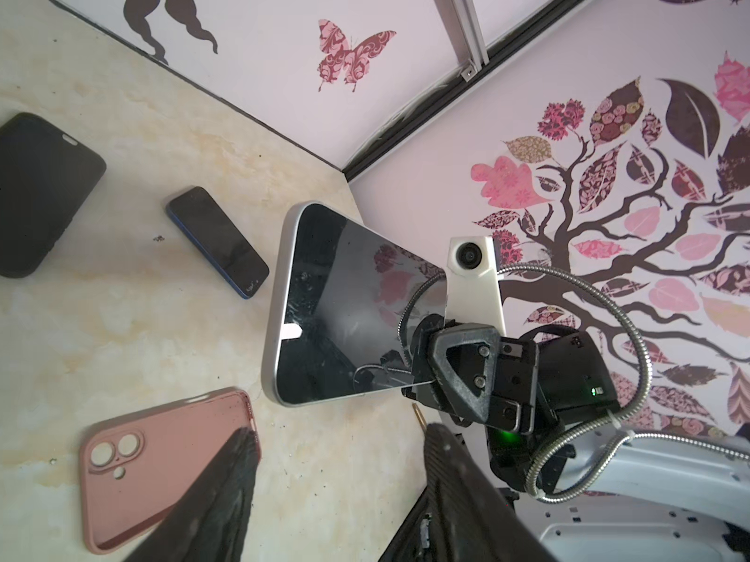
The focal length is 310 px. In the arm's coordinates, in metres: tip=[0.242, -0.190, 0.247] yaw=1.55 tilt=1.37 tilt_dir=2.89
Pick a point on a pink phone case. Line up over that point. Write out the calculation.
Pink phone case: at (181, 432)
Going straight down, the gripper lands at: (61, 541)
Error right in the picture ≈ 0.053 m
Error up in the picture ≈ 0.076 m
Picture right, in the arm's axes = (cos(yaw), sin(yaw)) = (cos(1.55), sin(1.55)) = (0.021, 1.000)
Picture up, in the arm's axes = (-sin(yaw), cos(yaw)) = (-1.000, 0.021)
Move = error right × picture right + error up × picture up = 0.053 × (0.021, 1.000) + 0.076 × (-1.000, 0.021) = (-0.075, 0.055) m
Goal = tip + move = (0.242, -0.190) + (-0.075, 0.055) = (0.167, -0.135) m
Distance to move = √((-0.075)² + 0.055²) = 0.093 m
Lined up before the move (within 0.02 m)? 0.093 ≥ 0.02, so no
